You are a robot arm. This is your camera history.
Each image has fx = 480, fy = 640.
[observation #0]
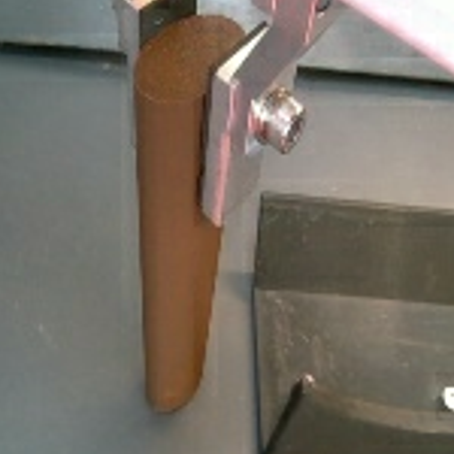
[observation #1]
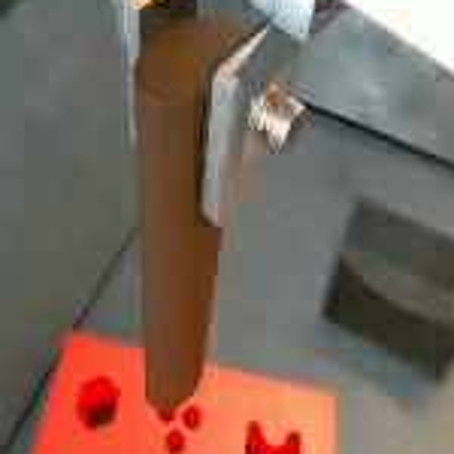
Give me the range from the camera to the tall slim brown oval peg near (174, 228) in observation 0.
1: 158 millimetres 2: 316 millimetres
1
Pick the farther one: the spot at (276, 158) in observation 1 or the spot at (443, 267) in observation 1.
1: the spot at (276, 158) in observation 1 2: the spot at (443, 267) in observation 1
1
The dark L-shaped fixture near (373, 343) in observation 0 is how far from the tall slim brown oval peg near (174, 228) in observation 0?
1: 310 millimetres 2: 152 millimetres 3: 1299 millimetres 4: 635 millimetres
2
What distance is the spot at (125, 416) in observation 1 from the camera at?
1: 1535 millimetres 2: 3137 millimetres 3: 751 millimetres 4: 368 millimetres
4
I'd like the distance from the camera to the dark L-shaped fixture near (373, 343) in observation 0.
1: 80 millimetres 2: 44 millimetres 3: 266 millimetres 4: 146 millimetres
3
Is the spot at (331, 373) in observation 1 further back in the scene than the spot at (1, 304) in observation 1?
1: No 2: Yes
2
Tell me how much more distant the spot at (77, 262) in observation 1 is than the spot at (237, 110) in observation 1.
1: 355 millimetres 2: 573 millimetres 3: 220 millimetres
1
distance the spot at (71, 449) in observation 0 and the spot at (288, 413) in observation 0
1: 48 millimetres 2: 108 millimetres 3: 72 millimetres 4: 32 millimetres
2
